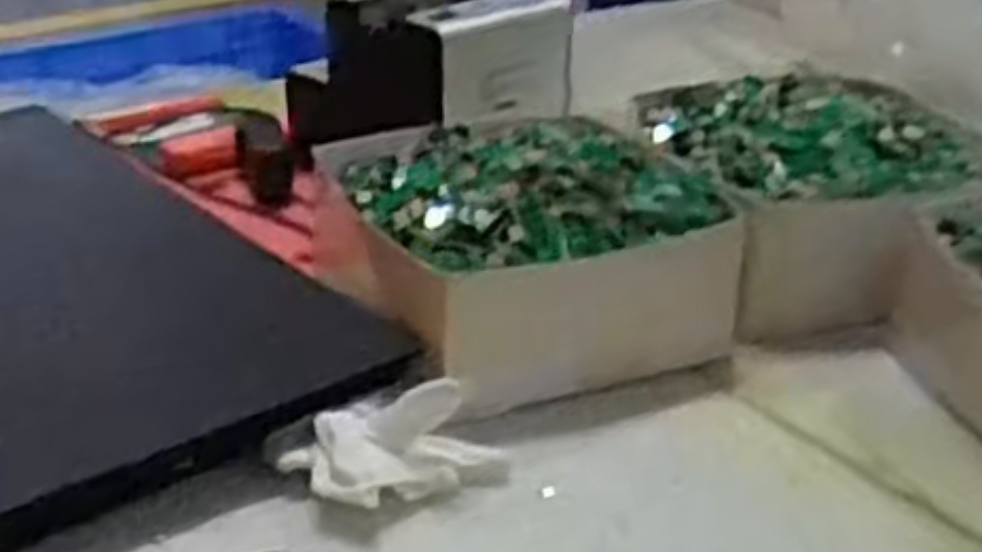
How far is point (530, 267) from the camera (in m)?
0.848
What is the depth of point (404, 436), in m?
0.732
